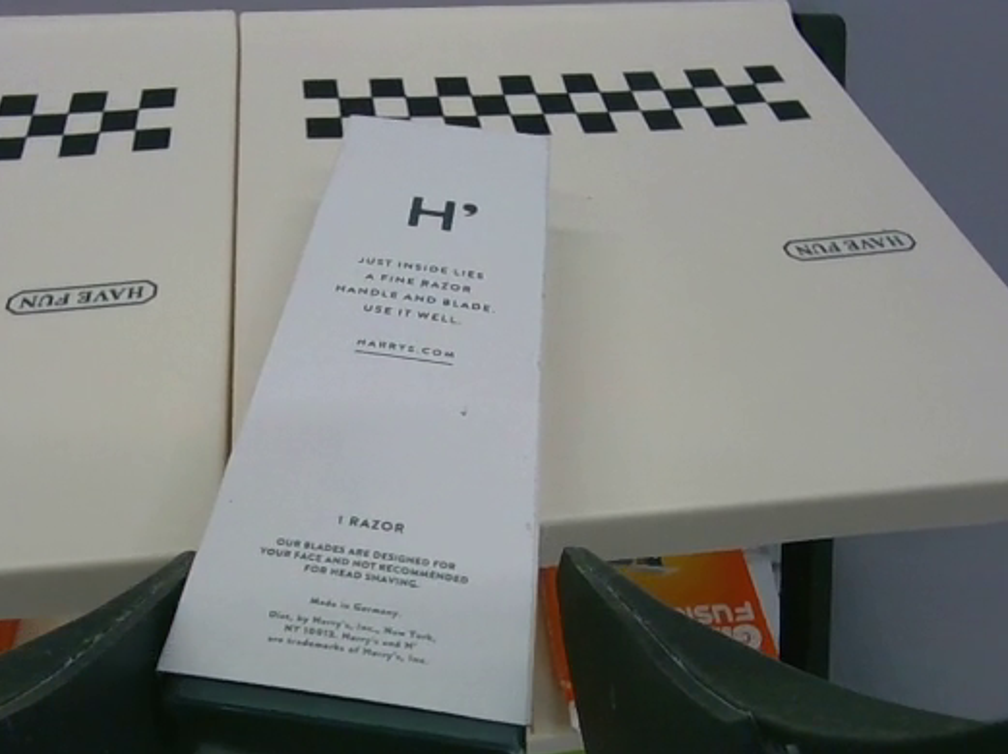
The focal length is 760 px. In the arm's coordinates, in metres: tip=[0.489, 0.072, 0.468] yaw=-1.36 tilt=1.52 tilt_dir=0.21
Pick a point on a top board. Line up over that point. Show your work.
Top board: at (22, 428)
Spot straight below the gripper: (384, 568)
Error right in the image ≈ -0.088 m
Error up in the image ≈ 0.046 m
Image right, in the arm's axes = (cos(yaw), sin(yaw)) = (cos(-1.36), sin(-1.36)) = (0.209, -0.978)
Image up, in the arm's axes = (-sin(yaw), cos(yaw)) = (0.978, 0.209)
Move = error right × image right + error up × image up = -0.088 × (0.209, -0.978) + 0.046 × (0.978, 0.209) = (0.027, 0.096) m
Goal = tip + move = (0.489, 0.072) + (0.027, 0.096) = (0.516, 0.168) m
Length of the move = √(0.027² + 0.096²) = 0.100 m
Lined up already (within 0.02 m)? 0.100 ≥ 0.02, so no
